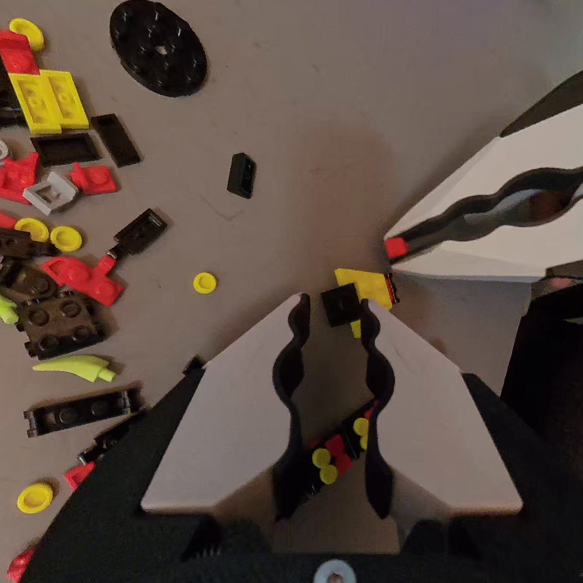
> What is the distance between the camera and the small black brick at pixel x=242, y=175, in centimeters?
15.6 cm or so.
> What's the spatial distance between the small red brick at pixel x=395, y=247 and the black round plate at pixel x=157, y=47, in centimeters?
Straight line: 11.8 cm.
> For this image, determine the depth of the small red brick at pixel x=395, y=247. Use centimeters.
The camera is 16.5 cm from the small red brick at pixel x=395, y=247.
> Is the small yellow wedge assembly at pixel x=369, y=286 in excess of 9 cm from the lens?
Yes
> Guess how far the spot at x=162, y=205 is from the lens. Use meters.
0.146 m, roughly.
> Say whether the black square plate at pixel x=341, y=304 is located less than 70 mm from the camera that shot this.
No
